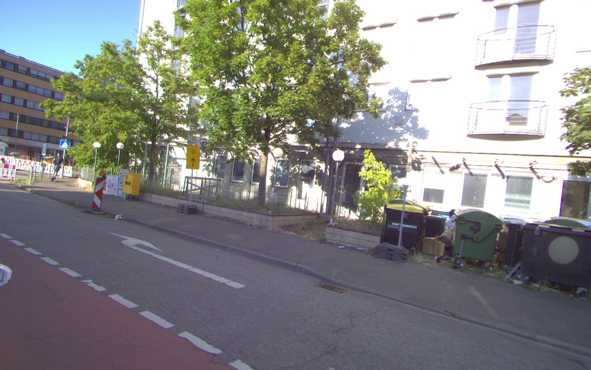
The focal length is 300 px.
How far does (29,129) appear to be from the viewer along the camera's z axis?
5725 cm

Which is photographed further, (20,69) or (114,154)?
(20,69)

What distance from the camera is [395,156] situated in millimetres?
13415

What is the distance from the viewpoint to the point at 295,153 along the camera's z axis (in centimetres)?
1687

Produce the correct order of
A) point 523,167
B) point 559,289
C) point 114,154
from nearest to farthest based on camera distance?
point 559,289 < point 523,167 < point 114,154

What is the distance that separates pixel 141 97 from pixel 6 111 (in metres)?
59.3

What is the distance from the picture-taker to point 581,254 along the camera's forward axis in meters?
6.10

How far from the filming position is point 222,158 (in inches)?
772

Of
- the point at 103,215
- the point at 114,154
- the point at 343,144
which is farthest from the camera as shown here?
the point at 114,154

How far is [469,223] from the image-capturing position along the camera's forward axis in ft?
25.6

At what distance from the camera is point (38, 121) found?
2461 inches

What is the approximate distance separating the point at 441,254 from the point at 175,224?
819 centimetres

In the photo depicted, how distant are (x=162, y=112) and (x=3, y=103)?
2422 inches

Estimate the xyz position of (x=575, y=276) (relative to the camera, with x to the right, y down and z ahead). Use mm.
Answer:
(5600, 1609, 6110)

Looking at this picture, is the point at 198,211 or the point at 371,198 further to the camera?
the point at 198,211

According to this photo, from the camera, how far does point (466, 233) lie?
7.85 metres

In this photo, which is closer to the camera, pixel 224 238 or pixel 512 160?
pixel 224 238

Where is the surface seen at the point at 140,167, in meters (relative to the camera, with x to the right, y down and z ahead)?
(-12.10, -1.92, 23.54)

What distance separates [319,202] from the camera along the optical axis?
52.4 ft

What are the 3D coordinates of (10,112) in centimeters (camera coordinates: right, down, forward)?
(-5165, -1396, 5471)

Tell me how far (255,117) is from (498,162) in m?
9.01

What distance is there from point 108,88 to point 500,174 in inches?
705

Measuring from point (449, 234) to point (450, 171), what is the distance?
203 inches
